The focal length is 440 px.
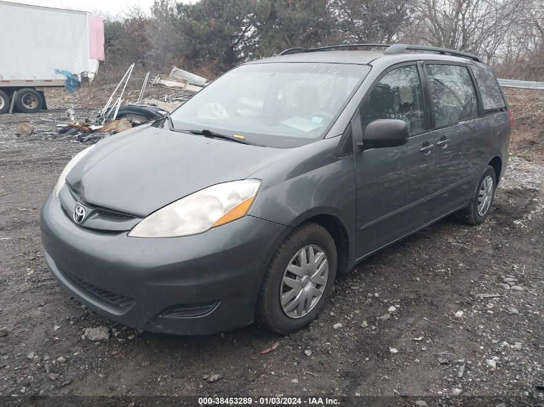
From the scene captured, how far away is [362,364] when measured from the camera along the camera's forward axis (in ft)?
8.56

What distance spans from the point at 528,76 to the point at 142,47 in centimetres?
2198

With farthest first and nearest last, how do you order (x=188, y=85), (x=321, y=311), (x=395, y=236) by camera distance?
(x=188, y=85)
(x=395, y=236)
(x=321, y=311)

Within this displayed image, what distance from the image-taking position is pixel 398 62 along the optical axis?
354cm

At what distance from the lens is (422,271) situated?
3832 millimetres

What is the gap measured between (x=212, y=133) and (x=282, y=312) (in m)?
1.35

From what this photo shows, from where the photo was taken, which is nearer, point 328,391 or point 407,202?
point 328,391

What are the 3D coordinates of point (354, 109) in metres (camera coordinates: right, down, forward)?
(0.57, -0.65, 3.07)

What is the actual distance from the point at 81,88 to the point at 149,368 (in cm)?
2702

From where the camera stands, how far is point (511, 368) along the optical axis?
2.62 m

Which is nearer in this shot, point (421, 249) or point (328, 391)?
point (328, 391)

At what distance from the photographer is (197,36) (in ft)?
72.4

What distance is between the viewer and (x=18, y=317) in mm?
2934

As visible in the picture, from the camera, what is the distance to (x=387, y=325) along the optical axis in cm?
303

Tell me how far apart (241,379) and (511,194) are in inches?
206

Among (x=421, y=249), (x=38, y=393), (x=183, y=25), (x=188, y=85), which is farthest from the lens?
(x=183, y=25)

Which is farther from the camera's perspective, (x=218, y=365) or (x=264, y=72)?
(x=264, y=72)

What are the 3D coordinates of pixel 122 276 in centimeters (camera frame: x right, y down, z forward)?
(-77, 38, 230)

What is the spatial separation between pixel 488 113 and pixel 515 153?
16.3 ft

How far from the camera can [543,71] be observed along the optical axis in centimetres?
1359

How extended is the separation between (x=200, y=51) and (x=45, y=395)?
874 inches

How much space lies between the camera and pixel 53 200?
9.82ft

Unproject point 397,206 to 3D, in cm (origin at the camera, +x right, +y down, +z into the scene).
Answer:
(98, 3, 345)
